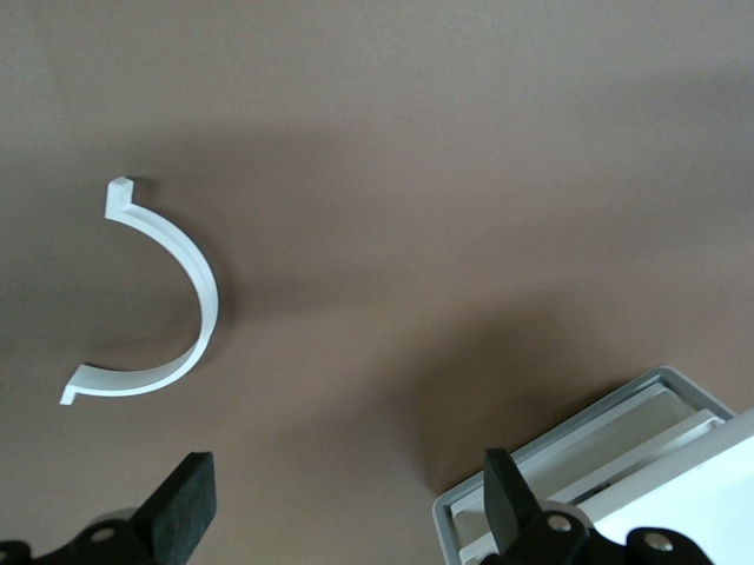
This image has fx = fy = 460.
1. Given the gripper's current pointing direction, how far ahead of the fingertips is the white curved strip seen at 209,299? Use mm.
Approx. 195 mm.
2. Does the end effector have to travel left to line up with the white curved strip seen at 209,299? Write 1 for yes and 0 for no.
1
3. Is it an upward or downward move in the gripper's image to point at the white curved strip seen at 209,299?
It's up.
